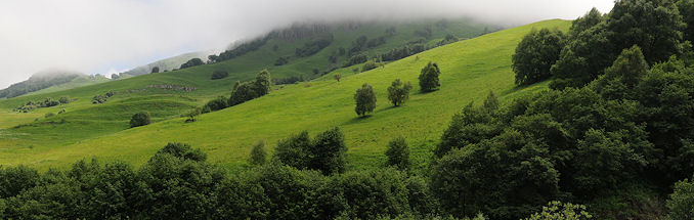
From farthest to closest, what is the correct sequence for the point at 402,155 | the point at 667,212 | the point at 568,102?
1. the point at 402,155
2. the point at 568,102
3. the point at 667,212

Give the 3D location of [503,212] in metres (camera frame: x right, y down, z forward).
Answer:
(13.55, 8.89, 38.60)

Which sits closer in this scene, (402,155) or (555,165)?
(555,165)

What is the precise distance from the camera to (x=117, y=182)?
39.8 metres

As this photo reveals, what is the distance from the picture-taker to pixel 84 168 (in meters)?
51.6

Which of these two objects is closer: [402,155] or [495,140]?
[495,140]

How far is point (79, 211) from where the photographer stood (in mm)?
37946

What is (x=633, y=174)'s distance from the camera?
1567 inches

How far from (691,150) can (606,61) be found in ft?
94.4

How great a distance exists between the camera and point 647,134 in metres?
40.7

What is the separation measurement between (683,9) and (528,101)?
35.3m

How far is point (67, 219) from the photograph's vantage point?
123 feet

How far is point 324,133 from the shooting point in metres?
60.6

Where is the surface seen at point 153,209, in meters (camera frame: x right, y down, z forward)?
(-17.83, 9.05, 39.40)

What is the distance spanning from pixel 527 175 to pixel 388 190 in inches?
490

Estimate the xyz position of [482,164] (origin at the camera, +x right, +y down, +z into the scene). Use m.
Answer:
(12.85, 5.12, 41.95)

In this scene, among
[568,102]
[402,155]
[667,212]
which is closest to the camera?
[667,212]

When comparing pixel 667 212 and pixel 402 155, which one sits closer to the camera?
pixel 667 212

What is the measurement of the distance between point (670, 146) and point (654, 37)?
25.9 m

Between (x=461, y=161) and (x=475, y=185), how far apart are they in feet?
8.76

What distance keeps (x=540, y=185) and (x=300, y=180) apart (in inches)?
862

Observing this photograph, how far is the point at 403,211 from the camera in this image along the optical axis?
4129 cm

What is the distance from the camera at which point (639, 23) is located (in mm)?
61989
